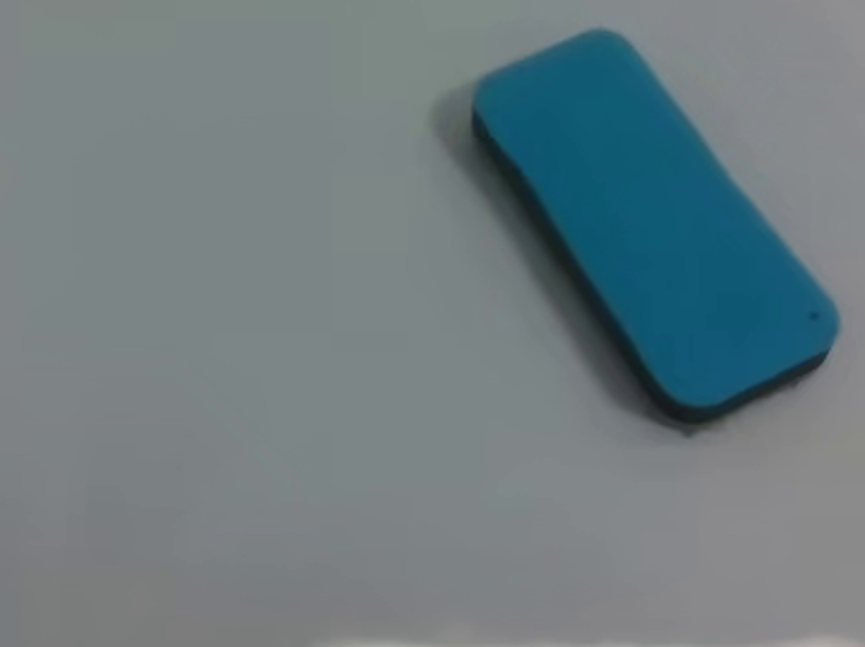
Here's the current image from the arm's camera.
Is the width of the eraser too great for fingers that open to 8.5 centimetres? (yes/no)
=> no
Picture the camera frozen in place: which way must the eraser move to reach the horizontal centre of the image?
=> left
